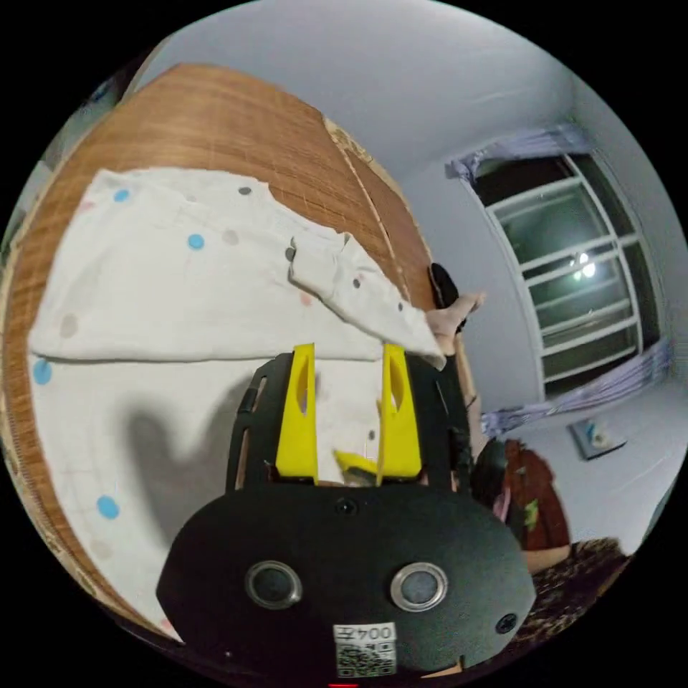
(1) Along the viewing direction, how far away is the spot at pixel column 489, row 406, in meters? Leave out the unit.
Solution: 2.239
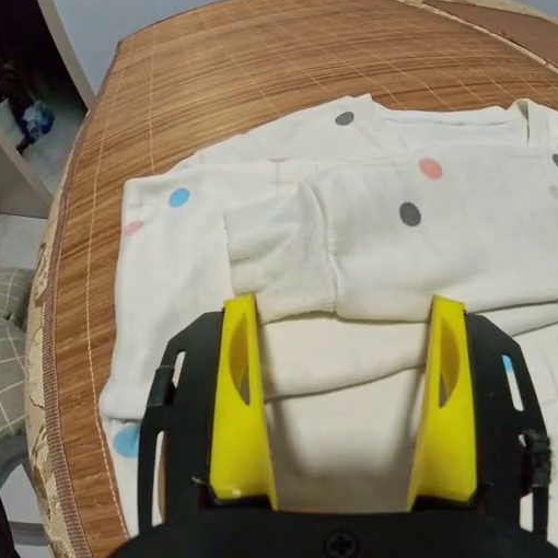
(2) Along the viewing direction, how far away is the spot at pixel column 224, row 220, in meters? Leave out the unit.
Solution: 0.286
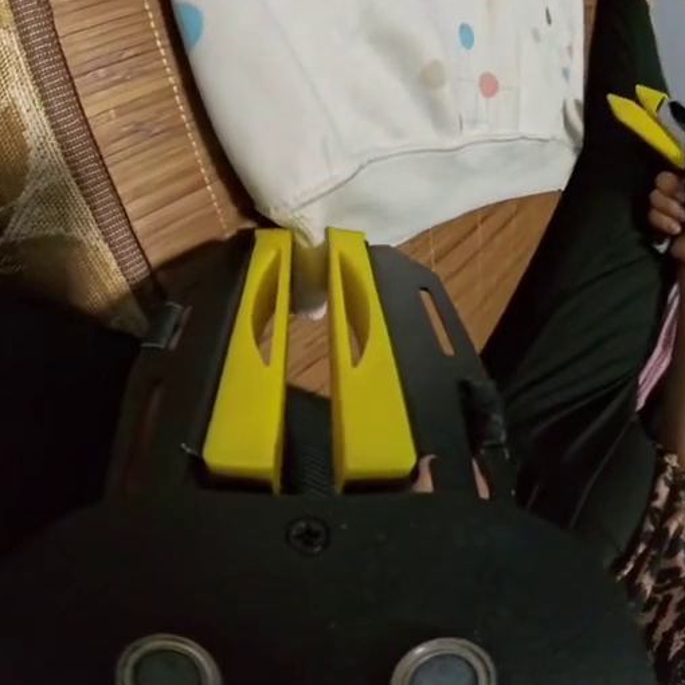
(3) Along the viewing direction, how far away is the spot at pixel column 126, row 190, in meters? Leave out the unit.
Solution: 0.161
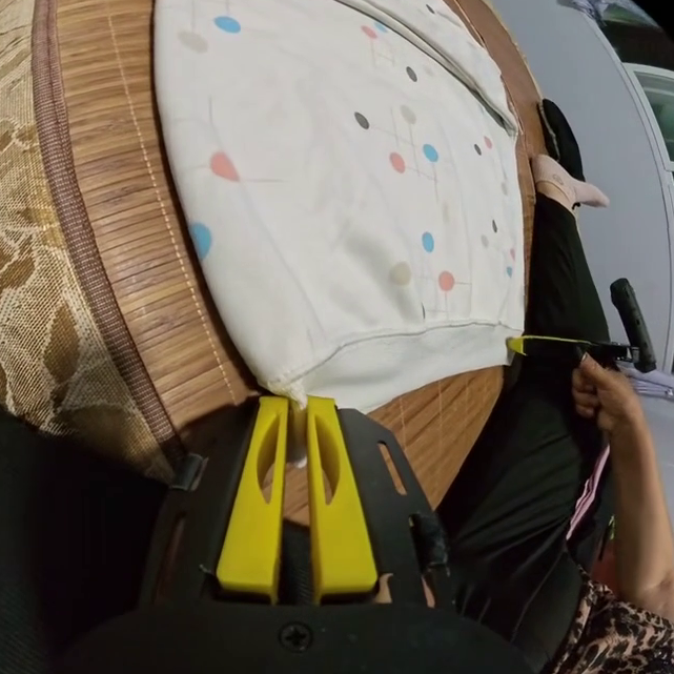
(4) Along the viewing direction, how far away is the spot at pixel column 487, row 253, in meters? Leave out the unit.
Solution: 0.462
